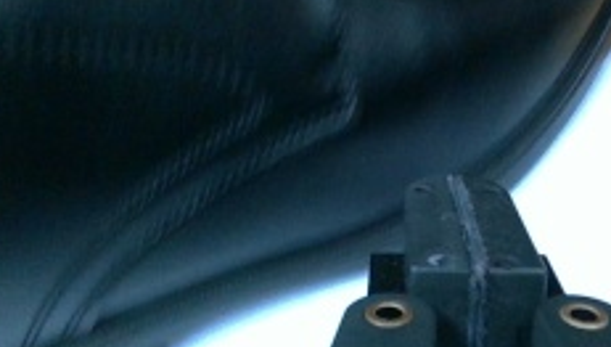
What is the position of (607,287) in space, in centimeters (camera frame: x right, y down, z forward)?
(7.9, 3.0, 14.0)

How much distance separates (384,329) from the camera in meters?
0.067

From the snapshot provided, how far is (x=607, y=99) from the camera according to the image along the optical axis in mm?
171

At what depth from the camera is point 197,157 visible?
130mm

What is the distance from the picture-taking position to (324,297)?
0.161 m

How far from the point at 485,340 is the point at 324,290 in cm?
9.1

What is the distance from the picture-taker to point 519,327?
71mm

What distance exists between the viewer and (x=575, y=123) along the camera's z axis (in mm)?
170

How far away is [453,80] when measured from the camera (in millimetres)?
147

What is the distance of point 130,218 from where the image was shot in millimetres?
129

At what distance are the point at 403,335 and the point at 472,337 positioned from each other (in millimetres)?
13

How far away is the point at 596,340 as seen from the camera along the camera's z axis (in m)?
0.060

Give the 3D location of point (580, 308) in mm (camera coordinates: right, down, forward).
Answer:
(33, 16, 66)

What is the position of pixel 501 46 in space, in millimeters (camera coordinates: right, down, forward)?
(55, -36, 154)
